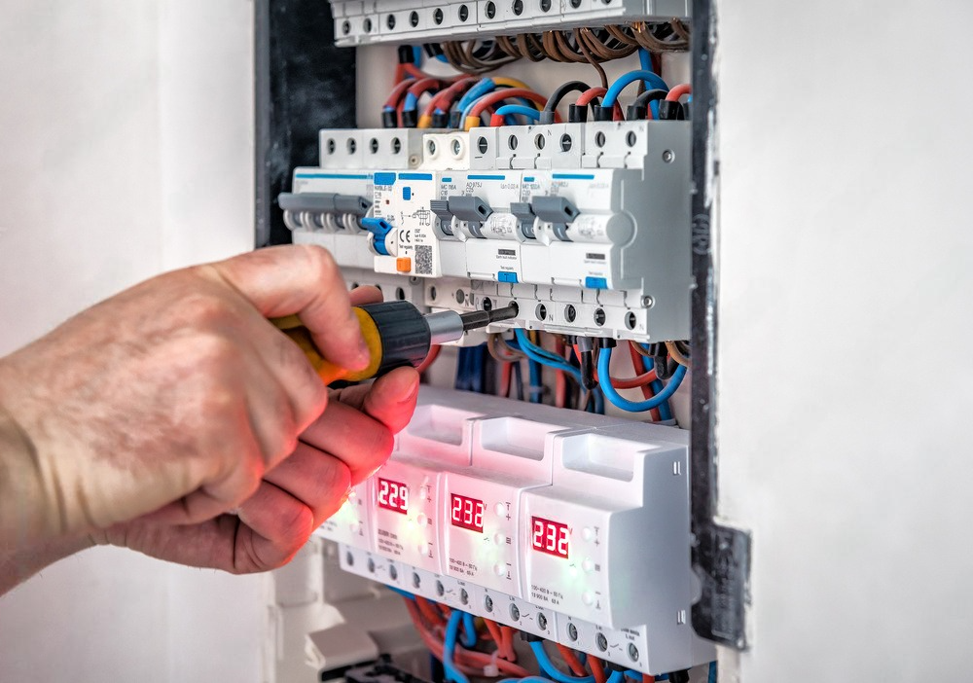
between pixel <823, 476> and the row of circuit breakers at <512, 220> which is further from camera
The row of circuit breakers at <512, 220>

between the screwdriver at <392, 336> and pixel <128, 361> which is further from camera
The screwdriver at <392, 336>

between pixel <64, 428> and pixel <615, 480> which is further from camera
Pixel <615, 480>

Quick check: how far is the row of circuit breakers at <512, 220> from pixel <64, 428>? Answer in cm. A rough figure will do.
25 centimetres

